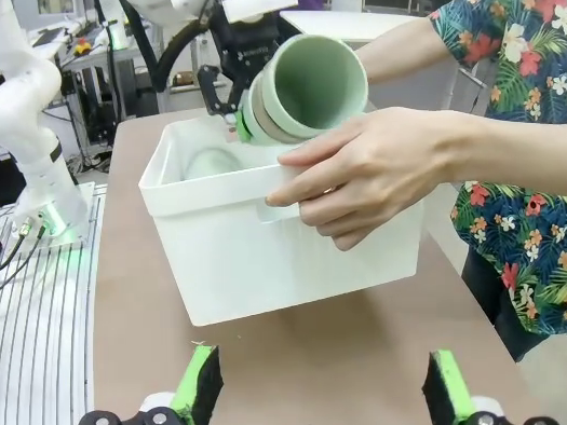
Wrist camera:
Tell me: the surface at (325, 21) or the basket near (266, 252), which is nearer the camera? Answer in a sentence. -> The basket near (266, 252) sits closer.
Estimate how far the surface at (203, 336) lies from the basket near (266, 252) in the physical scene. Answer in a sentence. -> I'd say 232 mm.
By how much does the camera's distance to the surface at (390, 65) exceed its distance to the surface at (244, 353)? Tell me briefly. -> About 91 mm further away.
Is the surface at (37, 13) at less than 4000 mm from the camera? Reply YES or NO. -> YES
